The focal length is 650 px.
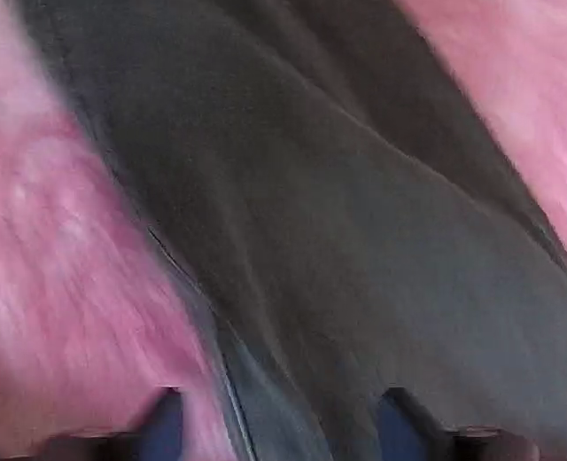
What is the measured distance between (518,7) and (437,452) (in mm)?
350

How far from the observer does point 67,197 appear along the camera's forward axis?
191 mm

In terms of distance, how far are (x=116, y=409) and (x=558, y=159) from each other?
11.29 inches

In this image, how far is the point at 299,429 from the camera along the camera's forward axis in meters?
0.177

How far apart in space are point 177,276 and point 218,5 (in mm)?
98

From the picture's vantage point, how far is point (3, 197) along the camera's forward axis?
18.1cm

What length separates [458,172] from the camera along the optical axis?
0.771ft

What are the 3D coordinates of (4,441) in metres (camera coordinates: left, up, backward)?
(0.074, -0.056, -0.160)

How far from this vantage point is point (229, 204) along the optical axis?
196 millimetres

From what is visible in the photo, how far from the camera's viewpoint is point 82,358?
0.586 feet

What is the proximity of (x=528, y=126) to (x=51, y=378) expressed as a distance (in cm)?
28.6

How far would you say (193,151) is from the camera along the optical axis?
204mm

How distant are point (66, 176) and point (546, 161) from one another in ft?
0.872

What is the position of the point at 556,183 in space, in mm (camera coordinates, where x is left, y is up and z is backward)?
(-153, 27, -351)

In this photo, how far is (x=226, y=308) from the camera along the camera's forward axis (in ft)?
0.608

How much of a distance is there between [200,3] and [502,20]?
21.4 cm

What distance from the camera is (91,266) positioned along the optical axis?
0.188m

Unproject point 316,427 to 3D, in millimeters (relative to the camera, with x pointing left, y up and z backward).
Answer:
(-9, -54, -177)
